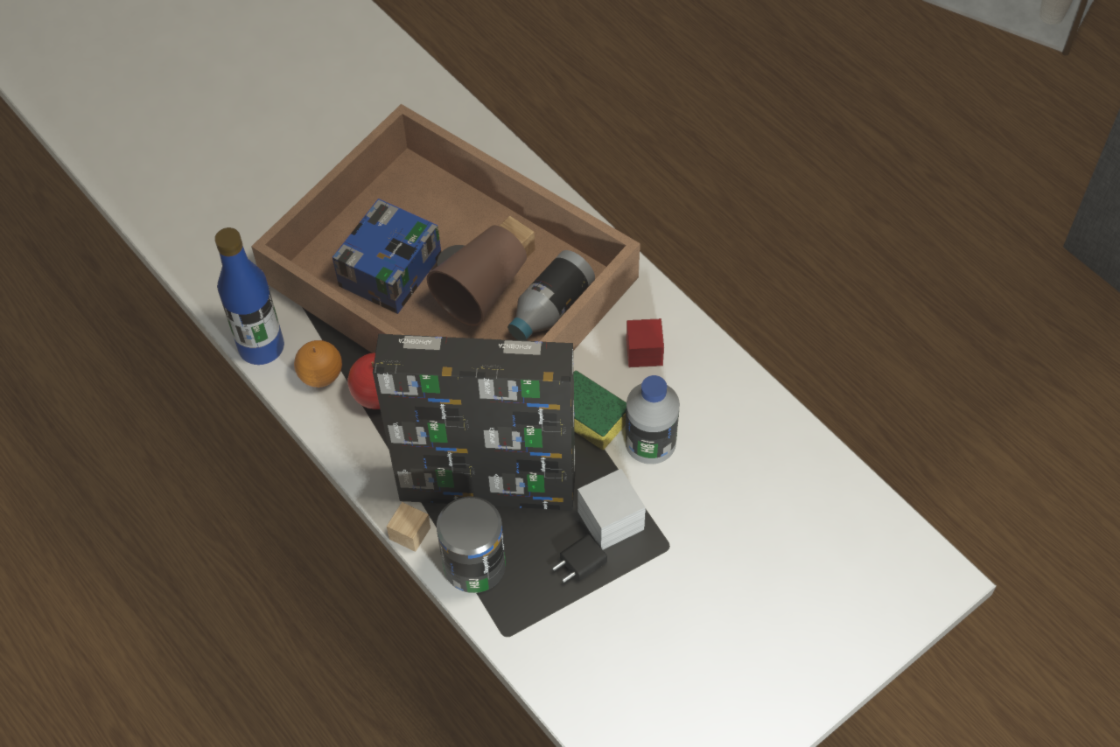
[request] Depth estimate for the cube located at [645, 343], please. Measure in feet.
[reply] 6.7 ft.
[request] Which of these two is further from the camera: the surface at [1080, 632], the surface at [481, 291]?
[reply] The surface at [1080, 632].
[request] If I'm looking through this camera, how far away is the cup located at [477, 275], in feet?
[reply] 6.6 ft.
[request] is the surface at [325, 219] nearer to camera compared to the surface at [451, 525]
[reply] No.
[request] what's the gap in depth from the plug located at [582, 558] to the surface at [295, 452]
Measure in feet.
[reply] 3.5 ft.
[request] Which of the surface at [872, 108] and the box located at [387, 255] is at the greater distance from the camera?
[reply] The surface at [872, 108].
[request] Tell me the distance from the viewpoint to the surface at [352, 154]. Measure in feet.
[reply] 7.1 ft.
